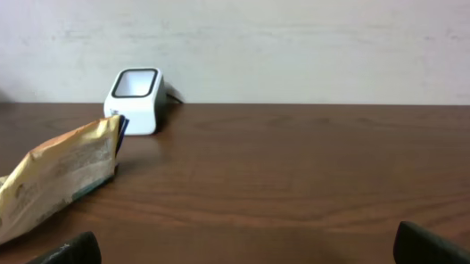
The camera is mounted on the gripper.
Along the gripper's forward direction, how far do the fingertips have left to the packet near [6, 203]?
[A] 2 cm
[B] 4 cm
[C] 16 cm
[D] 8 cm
[C]
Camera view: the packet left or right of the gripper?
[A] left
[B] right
[A]
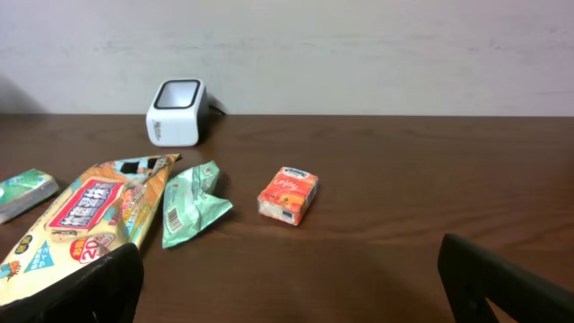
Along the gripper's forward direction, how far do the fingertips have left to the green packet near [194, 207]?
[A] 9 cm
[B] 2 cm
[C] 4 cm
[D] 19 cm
[D]
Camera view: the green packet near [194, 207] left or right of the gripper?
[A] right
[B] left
[B]
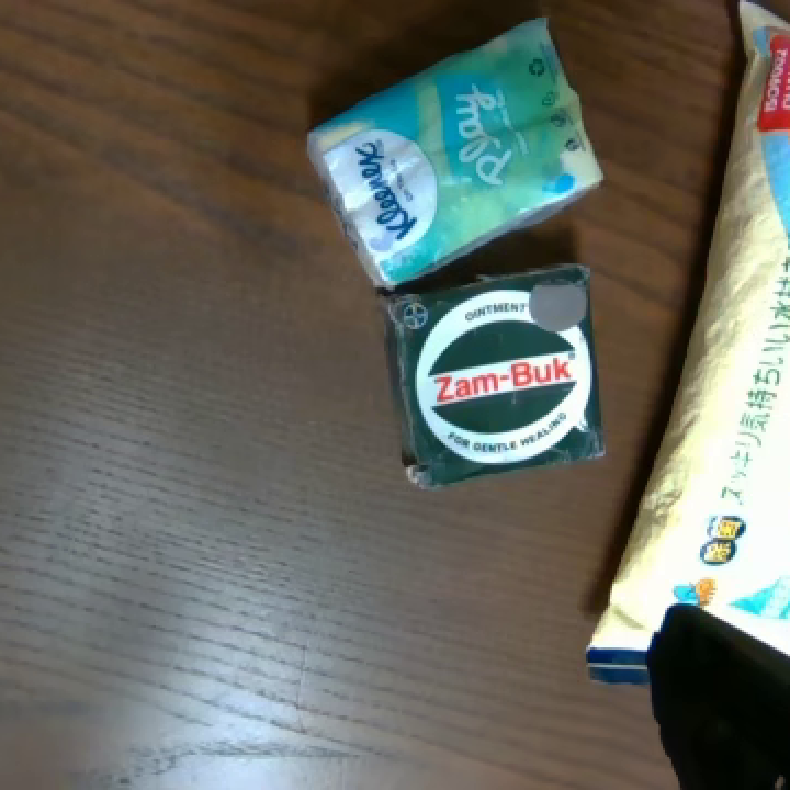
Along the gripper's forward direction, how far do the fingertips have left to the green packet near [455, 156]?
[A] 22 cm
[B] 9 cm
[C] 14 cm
[C]
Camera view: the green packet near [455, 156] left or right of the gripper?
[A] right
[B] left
[A]
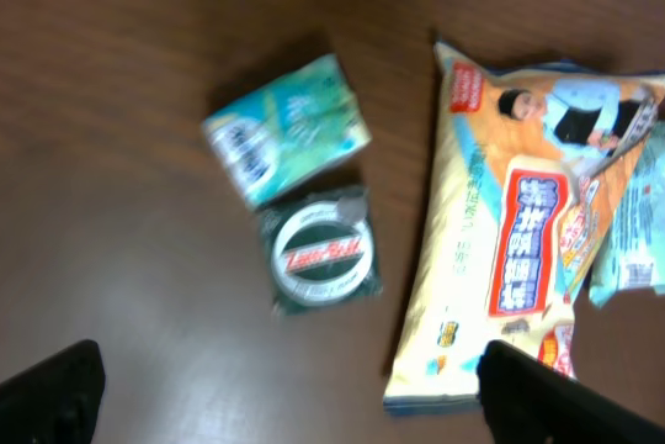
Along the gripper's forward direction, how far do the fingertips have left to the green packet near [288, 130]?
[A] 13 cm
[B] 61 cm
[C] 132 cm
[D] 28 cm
[A]
